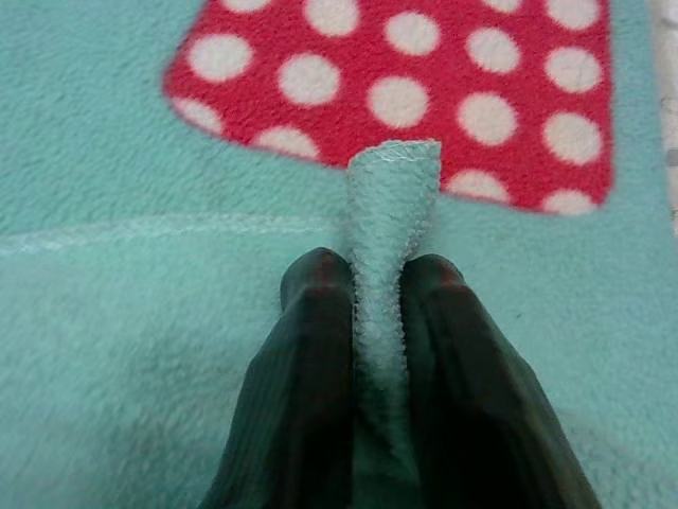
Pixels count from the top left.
camera range gap the spot at (639, 93) over the spot at (18, 291) = 4 cm.
camera depth of the spot at (148, 317) = 9 cm.
depth at the spot at (520, 212) = 11 cm.
measured distance the spot at (148, 317) to the spot at (466, 265) = 7 cm.
